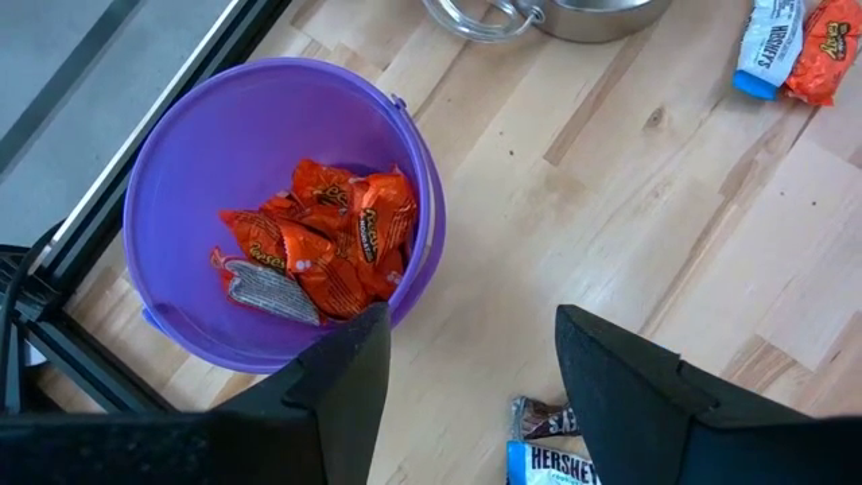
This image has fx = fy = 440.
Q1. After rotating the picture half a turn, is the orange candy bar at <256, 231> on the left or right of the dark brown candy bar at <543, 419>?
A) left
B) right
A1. B) right

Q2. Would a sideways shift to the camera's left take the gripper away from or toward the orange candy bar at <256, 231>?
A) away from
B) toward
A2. B) toward

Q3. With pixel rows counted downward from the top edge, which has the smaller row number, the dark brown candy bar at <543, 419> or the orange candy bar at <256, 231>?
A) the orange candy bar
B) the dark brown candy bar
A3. A) the orange candy bar

